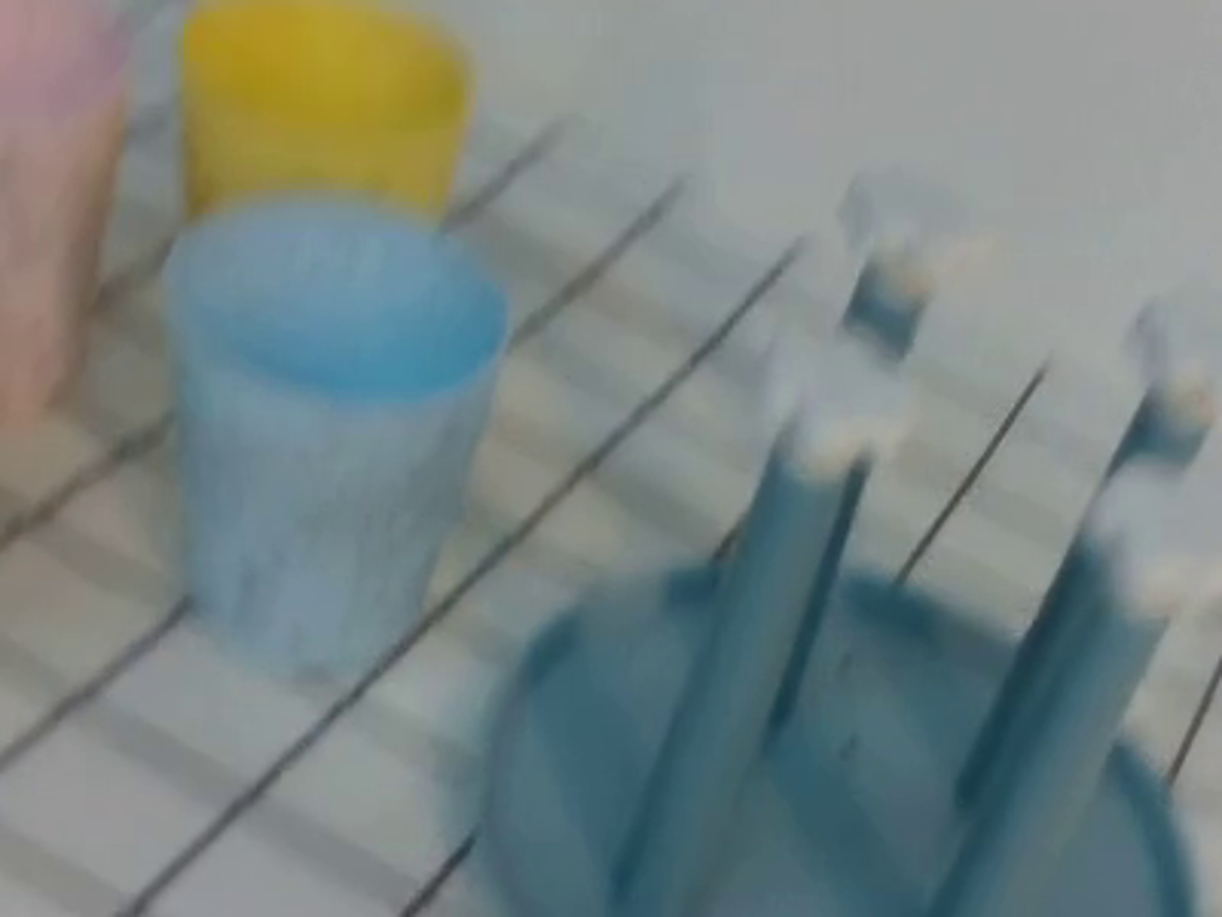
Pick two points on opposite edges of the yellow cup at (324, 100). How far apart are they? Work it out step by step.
True size ≈ 7.3 cm
Opposite edges: (184, 100), (471, 100)
Size in pixels = 471 − 184 = 287 px
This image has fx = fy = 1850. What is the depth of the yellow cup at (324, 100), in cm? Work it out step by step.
Distance from the camera = focal length × true size ÷ size in pixels = 1850 × 7.3 ÷ 287 = 47.1 cm
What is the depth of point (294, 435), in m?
0.398
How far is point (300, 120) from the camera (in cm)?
49.3
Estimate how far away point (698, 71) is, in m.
0.625
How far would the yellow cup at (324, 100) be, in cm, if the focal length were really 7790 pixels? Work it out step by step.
Distance from the camera = focal length × true size ÷ size in pixels = 7790 × 7.3 ÷ 287 = 198.1 cm
